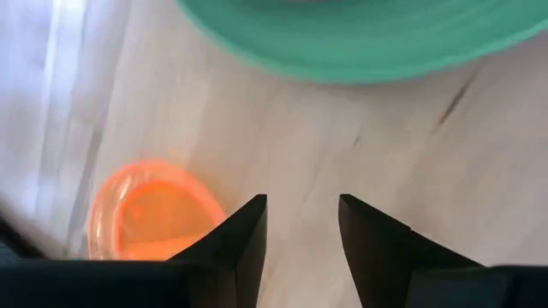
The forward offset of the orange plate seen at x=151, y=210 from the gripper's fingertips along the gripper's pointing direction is 4.4 inches.
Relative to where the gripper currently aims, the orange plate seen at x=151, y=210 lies 4.7 inches to the left and 2.7 inches down.
